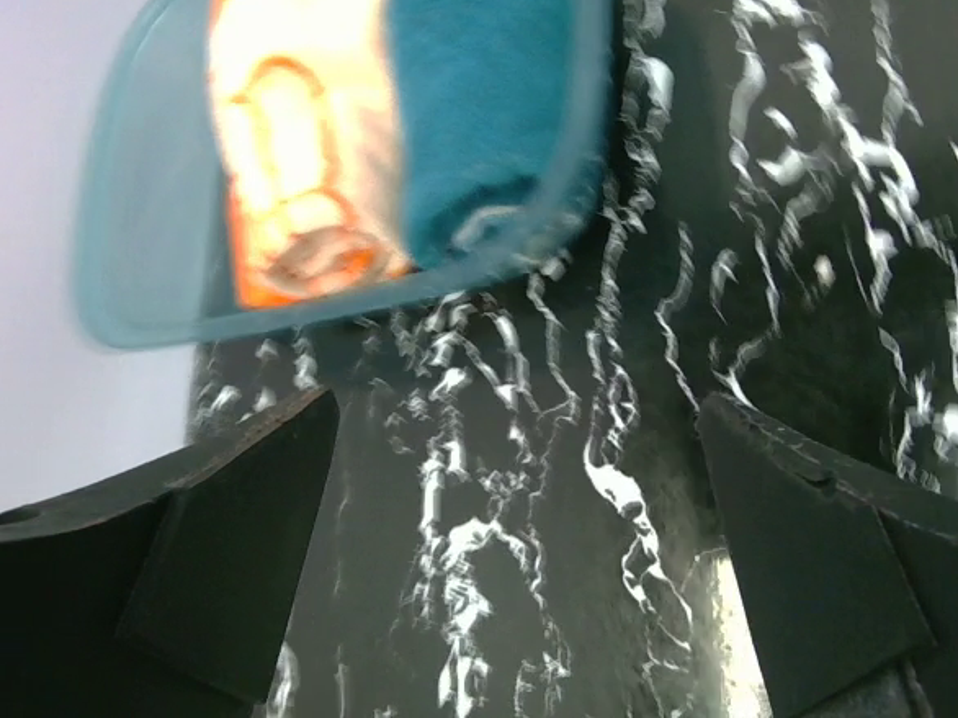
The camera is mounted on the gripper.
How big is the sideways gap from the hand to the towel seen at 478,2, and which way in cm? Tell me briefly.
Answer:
Maybe 1.9 cm to the left.
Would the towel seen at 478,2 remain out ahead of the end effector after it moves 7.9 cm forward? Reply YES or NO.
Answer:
YES
